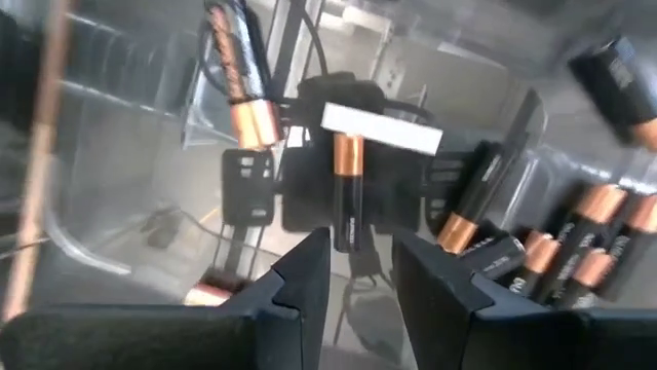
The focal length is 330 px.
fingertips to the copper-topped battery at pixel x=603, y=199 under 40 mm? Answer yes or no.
No

